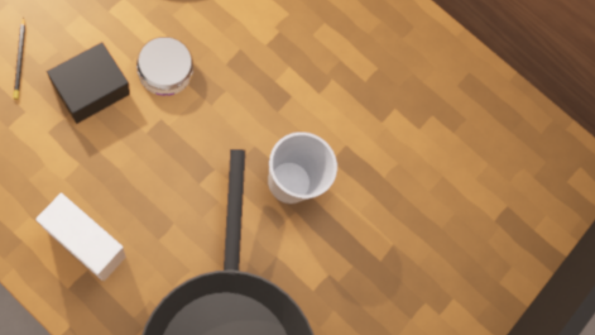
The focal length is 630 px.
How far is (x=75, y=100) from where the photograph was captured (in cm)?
86.8

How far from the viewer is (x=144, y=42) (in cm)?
96.5

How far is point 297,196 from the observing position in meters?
0.849

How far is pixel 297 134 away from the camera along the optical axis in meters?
0.874

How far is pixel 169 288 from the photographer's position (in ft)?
2.855

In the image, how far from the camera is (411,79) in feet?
3.421

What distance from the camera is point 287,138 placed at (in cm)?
87.1
